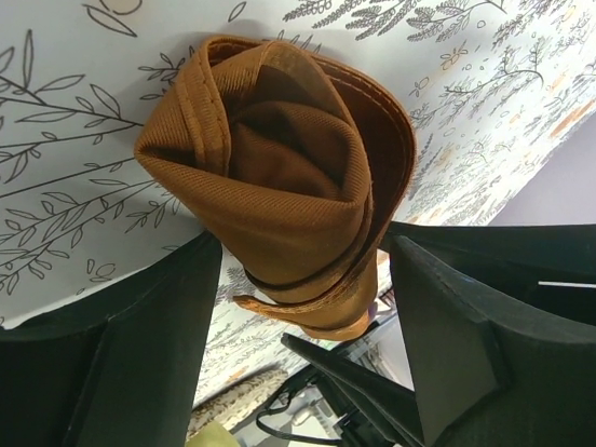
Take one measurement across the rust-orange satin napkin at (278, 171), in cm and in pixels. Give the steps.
Physical size ≈ 5.9 cm
Edges: (241, 260), (326, 58)
Size in the image = sqrt((326 - 241)^2 + (260 - 58)^2) = 219 px
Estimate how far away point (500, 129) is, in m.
0.290
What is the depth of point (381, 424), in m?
0.198
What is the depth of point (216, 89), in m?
0.089
